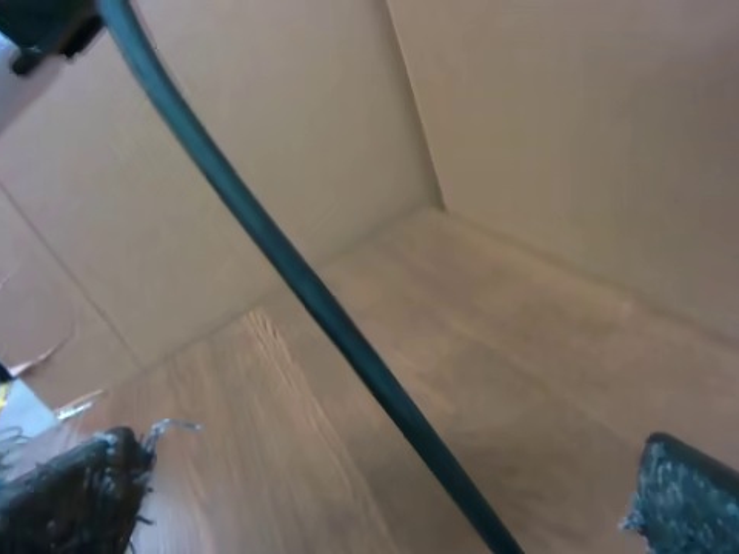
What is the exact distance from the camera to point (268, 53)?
0.79 metres

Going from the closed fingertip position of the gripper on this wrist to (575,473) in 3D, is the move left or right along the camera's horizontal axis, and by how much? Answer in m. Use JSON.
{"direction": "right", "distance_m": 0.178}

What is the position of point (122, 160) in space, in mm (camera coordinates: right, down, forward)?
(-371, -175, 771)

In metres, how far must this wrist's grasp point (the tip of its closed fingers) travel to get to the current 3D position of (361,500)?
0.44

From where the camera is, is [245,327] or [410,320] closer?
[410,320]

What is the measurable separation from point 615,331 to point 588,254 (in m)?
0.11

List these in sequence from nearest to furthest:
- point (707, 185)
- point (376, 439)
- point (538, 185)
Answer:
point (707, 185)
point (376, 439)
point (538, 185)

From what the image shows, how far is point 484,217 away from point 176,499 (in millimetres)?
597

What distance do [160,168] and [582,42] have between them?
62.6 cm

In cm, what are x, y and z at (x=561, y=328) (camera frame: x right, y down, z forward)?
(23.1, 6.2, 58.8)

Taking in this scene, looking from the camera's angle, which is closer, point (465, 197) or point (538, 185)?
point (538, 185)

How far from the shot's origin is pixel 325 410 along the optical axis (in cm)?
62.7

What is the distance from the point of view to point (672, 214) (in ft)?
1.56

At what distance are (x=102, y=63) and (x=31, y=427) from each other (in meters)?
0.60

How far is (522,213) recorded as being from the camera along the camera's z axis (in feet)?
2.33

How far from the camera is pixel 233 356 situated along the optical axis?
81.1 cm

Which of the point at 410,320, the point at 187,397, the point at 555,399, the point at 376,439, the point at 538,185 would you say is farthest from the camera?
the point at 187,397

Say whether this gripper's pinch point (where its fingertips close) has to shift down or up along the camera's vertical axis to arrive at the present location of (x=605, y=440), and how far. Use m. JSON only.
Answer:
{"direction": "down", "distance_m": 0.117}

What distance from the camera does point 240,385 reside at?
73.5 centimetres

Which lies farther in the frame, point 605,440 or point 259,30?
point 259,30

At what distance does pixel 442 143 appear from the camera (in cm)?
82.6

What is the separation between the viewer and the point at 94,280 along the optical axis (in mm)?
821

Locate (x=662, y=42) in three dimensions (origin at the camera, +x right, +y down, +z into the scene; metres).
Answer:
(0.244, -0.195, 0.396)

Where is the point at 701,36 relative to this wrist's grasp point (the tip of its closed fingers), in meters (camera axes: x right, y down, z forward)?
(0.251, -0.221, 0.272)

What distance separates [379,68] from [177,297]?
0.53 meters

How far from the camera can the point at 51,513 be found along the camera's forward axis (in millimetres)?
71

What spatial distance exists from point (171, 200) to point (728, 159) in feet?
2.45
